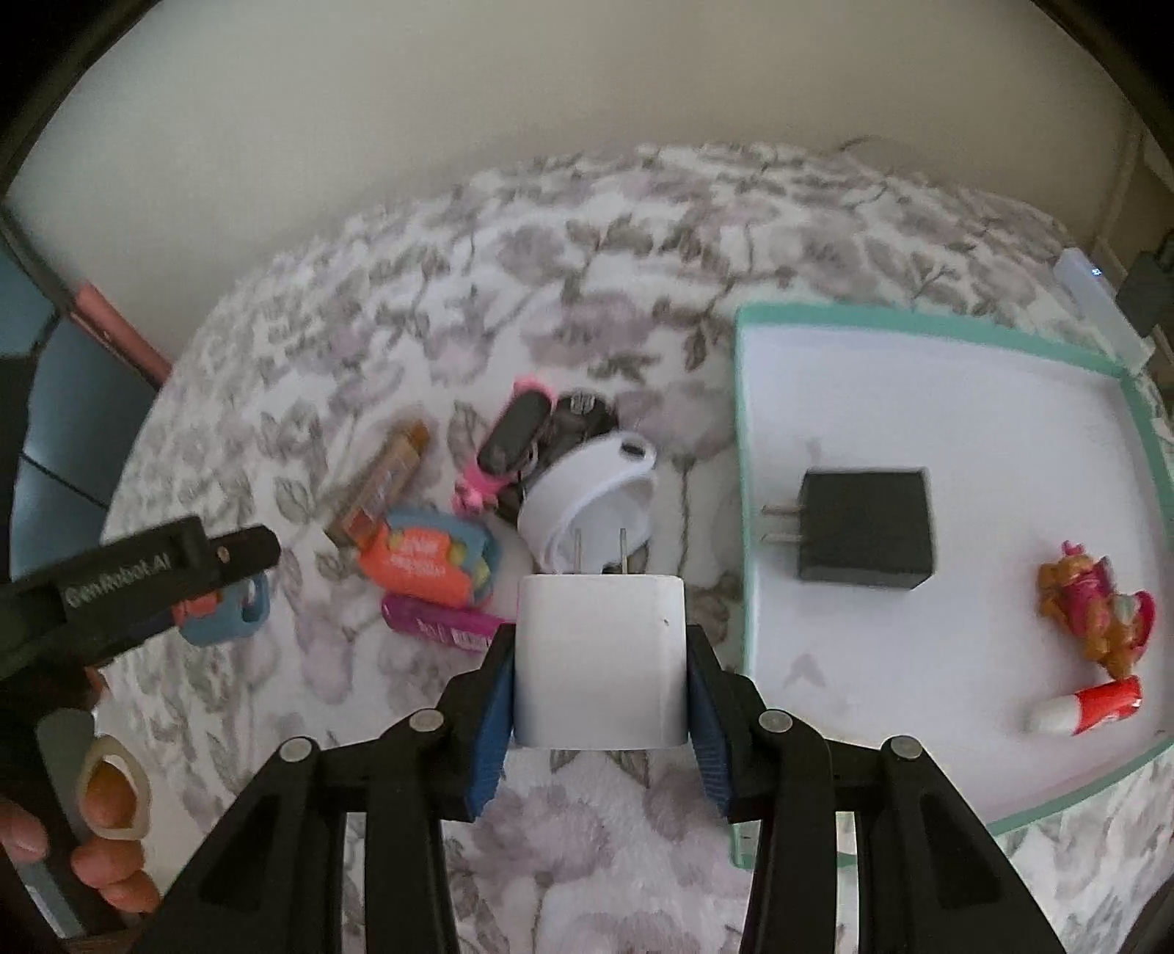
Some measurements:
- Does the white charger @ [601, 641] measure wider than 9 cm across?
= no
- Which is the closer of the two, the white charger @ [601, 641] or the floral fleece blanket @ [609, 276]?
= white charger
